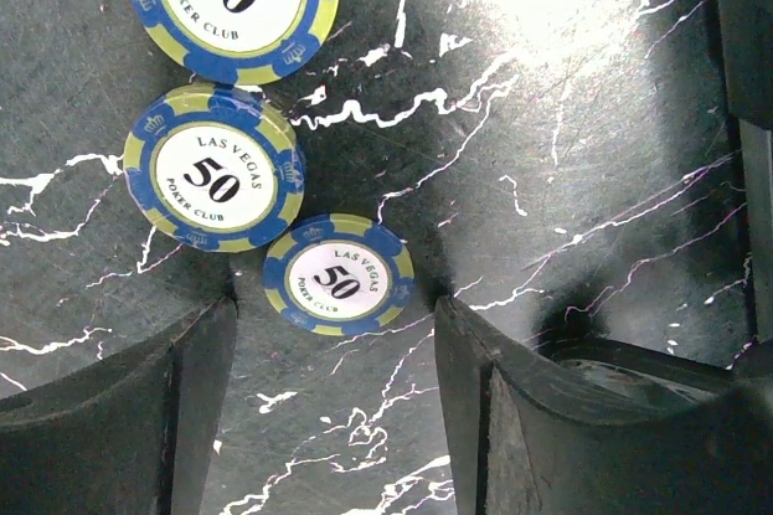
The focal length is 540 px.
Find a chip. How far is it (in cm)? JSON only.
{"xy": [236, 0], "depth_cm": 10.1}
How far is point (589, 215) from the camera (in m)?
0.133
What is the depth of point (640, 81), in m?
0.113
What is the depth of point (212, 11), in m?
0.102
